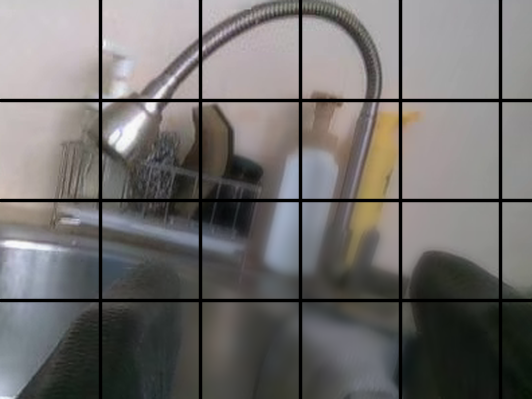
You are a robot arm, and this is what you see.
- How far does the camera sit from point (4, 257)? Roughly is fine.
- Roughly 47 centimeters from the viewpoint.
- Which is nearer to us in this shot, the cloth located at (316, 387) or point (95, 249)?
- The cloth located at (316, 387), by the look of it.
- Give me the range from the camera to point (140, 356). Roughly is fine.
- I'd estimate 6 centimeters.
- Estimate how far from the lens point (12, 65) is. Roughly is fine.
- Roughly 58 centimeters from the viewpoint.
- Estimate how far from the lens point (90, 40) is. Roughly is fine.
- Point (90, 40) sits about 59 centimeters away.
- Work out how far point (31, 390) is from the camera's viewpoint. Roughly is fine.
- Looks like 6 centimeters.
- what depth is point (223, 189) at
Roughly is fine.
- Roughly 55 centimeters.
